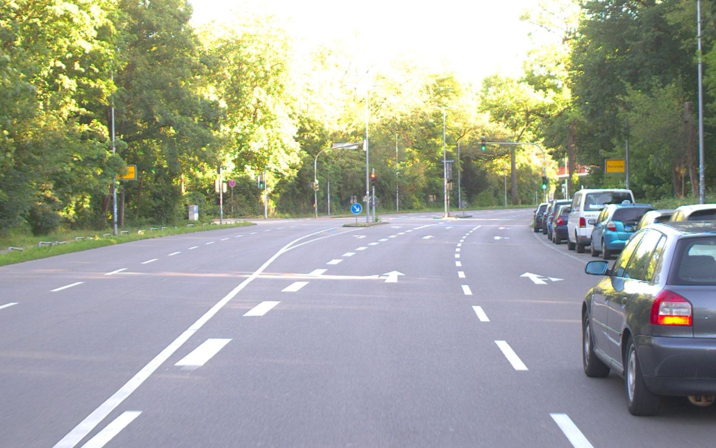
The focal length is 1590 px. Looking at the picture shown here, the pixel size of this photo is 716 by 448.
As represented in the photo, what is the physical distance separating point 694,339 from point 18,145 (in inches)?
1740

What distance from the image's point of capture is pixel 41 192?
194 feet

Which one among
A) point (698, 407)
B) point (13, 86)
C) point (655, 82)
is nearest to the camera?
point (698, 407)

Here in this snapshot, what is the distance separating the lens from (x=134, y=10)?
232ft

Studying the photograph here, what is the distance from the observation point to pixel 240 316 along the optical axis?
20.1 meters

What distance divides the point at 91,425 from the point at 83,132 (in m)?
60.0

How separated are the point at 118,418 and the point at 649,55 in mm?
62454

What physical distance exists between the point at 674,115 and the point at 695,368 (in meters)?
51.3

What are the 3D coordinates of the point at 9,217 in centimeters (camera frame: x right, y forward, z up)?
(-1220, 5584, 22)

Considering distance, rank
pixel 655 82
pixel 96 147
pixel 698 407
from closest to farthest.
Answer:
pixel 698 407 < pixel 96 147 < pixel 655 82

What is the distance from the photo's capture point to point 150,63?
79481mm

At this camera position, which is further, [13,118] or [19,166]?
[19,166]

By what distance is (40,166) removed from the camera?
57518mm

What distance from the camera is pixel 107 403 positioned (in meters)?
11.7

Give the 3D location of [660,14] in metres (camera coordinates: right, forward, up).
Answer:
(13.48, 70.88, 9.27)

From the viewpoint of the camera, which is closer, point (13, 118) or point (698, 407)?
point (698, 407)

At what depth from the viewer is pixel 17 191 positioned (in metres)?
54.1

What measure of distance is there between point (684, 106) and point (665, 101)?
4676 mm

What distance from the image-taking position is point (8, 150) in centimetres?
5118

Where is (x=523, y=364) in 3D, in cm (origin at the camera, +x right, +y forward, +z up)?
(155, 1485, -130)

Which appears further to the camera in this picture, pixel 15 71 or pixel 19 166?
pixel 19 166

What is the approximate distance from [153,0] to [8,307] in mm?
57874

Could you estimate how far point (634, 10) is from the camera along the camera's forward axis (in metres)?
71.9
